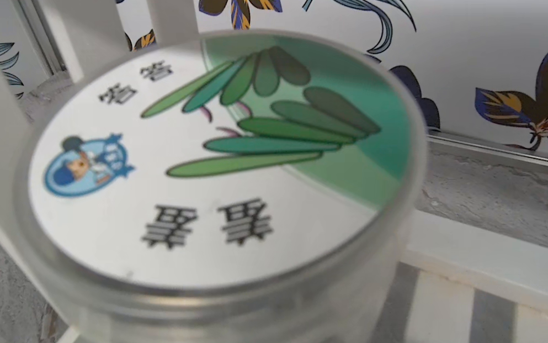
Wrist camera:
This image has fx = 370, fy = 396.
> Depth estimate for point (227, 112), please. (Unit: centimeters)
8.3 cm.
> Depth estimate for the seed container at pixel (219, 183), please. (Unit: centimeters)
6.8 cm.
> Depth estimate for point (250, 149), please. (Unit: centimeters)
7.4 cm.
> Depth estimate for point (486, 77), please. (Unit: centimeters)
39.1 cm.
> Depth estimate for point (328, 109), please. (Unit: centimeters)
8.1 cm.
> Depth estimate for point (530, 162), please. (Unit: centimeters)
38.5 cm.
